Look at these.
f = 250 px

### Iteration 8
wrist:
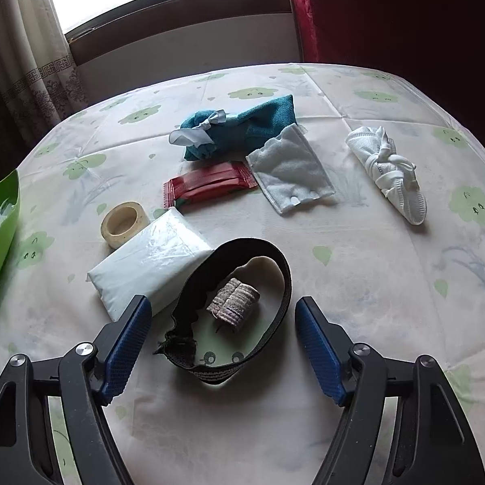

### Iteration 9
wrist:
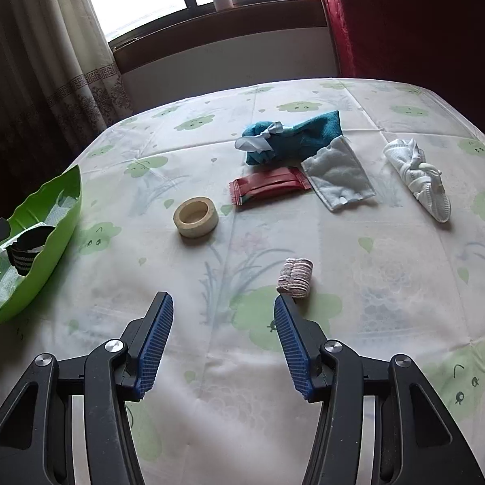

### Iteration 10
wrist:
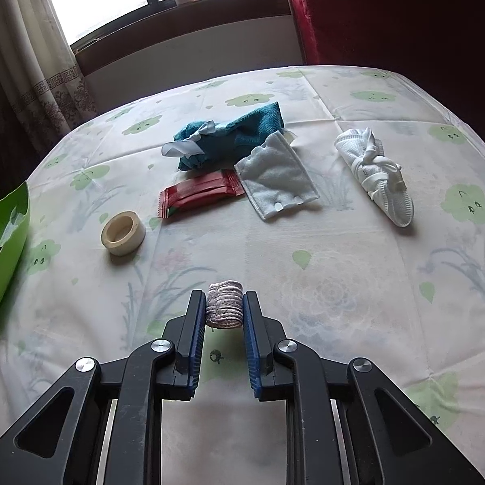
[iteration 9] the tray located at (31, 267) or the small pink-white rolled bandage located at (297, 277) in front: the small pink-white rolled bandage
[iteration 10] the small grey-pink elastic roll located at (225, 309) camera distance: 11.4 cm
